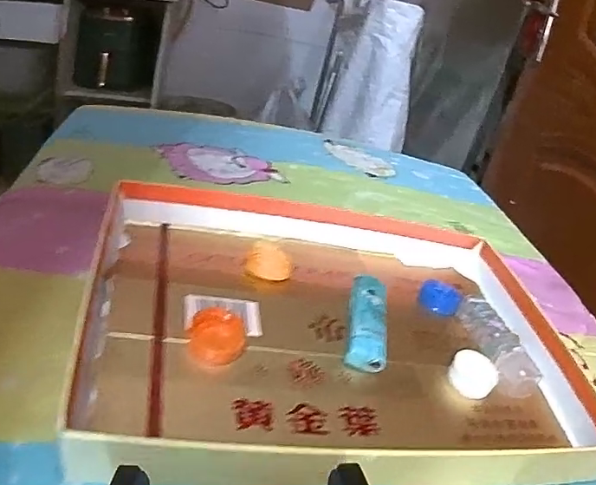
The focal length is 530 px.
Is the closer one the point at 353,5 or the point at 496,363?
the point at 496,363

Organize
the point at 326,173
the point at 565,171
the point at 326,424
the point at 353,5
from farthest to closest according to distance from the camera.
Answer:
the point at 353,5, the point at 565,171, the point at 326,173, the point at 326,424

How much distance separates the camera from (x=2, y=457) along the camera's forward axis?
0.592 ft

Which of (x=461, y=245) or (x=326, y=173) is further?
(x=326, y=173)

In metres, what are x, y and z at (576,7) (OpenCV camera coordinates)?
(0.579, -0.510, 0.924)

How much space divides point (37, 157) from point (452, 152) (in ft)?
4.179

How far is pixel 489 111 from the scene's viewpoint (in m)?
1.297

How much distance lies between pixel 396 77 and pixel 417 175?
2.933 feet

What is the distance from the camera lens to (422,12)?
1.378m

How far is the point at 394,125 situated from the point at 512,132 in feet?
1.426

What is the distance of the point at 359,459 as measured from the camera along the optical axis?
0.654 ft

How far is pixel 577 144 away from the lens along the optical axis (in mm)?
906

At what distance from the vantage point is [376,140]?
1.532 m

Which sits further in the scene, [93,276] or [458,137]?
[458,137]

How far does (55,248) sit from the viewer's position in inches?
12.69

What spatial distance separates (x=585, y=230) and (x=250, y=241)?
2.344 feet

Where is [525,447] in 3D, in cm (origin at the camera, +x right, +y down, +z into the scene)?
(13.4, 11.1, 27.1)

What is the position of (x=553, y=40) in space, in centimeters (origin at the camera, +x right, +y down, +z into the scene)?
(55.6, -46.0, 101.2)

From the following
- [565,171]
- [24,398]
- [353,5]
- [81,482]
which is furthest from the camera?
[353,5]

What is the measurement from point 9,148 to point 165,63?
24.11 inches

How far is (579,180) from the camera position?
885 millimetres

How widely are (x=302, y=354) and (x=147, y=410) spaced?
0.308 feet

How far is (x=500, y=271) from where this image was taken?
15.92 inches
